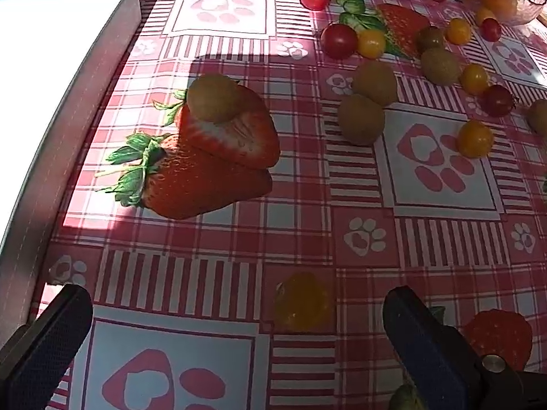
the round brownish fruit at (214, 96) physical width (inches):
1
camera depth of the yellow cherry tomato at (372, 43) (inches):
7
